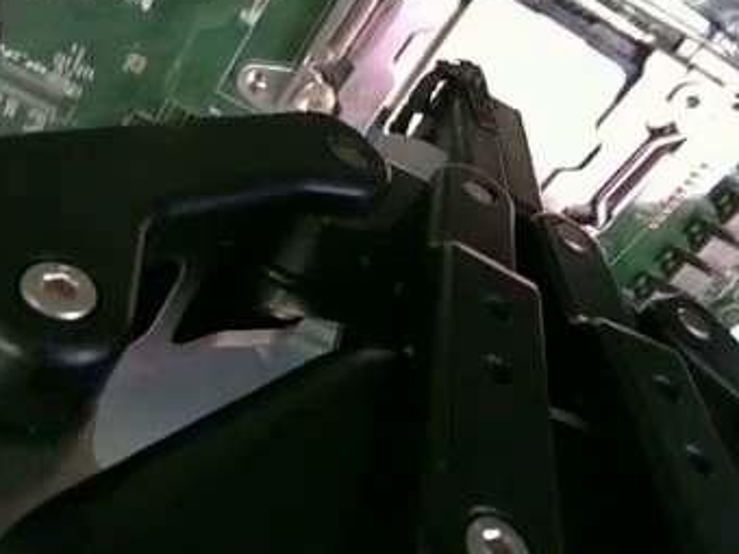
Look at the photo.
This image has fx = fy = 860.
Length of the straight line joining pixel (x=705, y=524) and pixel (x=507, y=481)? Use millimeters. About 20 millimetres
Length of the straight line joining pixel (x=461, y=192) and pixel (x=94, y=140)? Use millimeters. About 51 millimetres
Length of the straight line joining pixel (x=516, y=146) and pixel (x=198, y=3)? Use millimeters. About 83 millimetres
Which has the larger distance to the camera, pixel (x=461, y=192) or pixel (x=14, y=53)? Pixel (x=14, y=53)
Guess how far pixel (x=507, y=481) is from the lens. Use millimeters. About 73 millimetres
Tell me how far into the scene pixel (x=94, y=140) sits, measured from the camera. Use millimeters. About 94 millimetres
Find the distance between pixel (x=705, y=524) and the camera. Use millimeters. About 78 millimetres
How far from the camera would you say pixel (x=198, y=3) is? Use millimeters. About 185 millimetres
